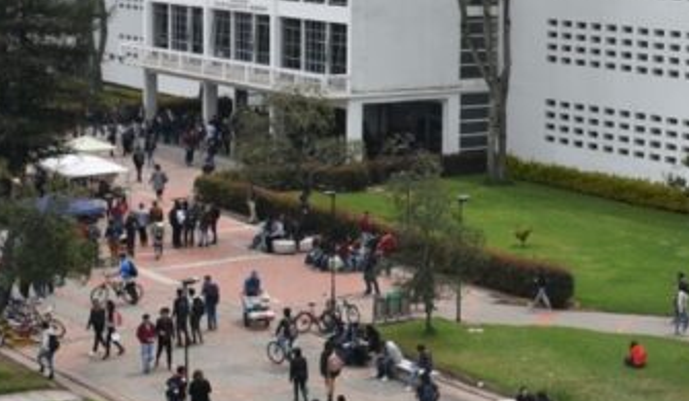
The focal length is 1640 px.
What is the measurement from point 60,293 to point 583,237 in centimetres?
1557

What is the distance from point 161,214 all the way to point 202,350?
38.4ft

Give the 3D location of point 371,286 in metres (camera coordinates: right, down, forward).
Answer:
(0.67, 2.16, 41.26)

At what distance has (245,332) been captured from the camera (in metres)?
37.3

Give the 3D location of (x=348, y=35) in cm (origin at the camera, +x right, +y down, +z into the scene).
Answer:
(15, -585, 5830)

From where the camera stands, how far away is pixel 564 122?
57.8 metres

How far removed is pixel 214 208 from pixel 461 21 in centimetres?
1480

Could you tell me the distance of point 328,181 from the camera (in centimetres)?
5275

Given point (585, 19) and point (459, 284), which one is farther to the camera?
point (585, 19)

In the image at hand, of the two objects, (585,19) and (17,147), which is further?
(585,19)

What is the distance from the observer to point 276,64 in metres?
62.3

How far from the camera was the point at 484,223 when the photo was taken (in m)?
49.9

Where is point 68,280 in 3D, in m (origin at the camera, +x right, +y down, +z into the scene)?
(-7.06, 2.05, 42.41)

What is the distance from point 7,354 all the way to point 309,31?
27344 mm

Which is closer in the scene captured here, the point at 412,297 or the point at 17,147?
the point at 412,297

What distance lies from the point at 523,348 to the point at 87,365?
30.3 ft

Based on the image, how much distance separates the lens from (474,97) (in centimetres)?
6100

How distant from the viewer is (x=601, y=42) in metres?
56.1

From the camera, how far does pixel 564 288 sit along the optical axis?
131 feet

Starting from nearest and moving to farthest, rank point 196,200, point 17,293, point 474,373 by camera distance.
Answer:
point 474,373 < point 17,293 < point 196,200

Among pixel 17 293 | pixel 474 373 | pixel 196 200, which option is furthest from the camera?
pixel 196 200

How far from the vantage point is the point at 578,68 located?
57.0 metres

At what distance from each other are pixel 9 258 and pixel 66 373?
274 centimetres
